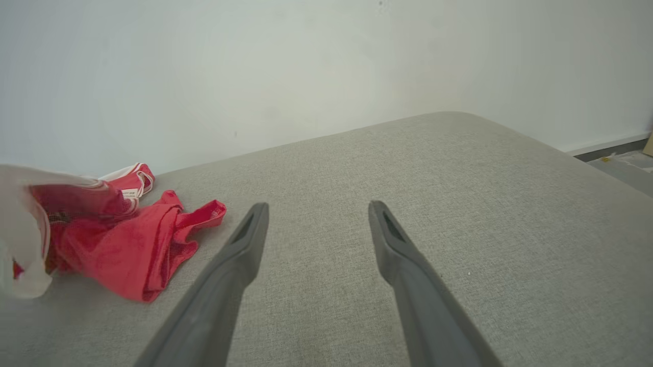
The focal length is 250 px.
Input: If you measured from the camera, how much farther would point column 327, row 17 be than point column 70, row 351? Report lengths in cm. Answer in JSON.
Output: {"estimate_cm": 31}
Input: Range to point column 104, row 190? Report lengths in cm. Answer in JSON.
Output: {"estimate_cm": 25}
Input: Of the two, point column 264, row 58 and point column 219, row 197, which is closest to the camera? Answer in JSON.
Output: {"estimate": "point column 219, row 197"}
